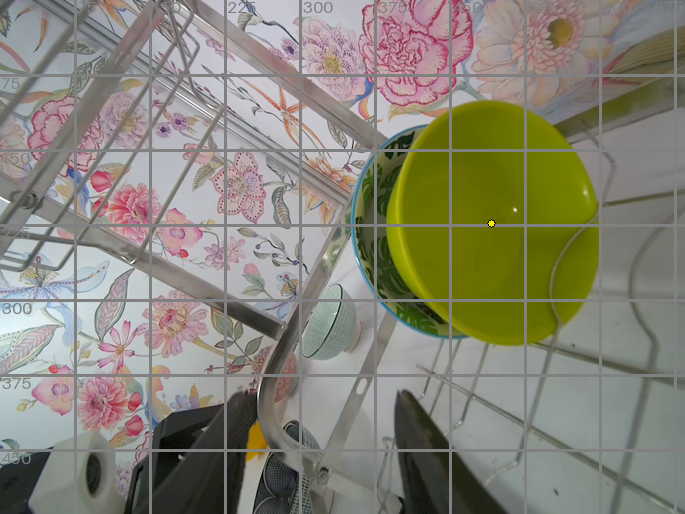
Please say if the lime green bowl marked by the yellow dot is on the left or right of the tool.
right
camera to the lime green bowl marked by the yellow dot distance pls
~17.1 cm
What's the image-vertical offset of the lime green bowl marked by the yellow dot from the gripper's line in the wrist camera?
2.1 cm up
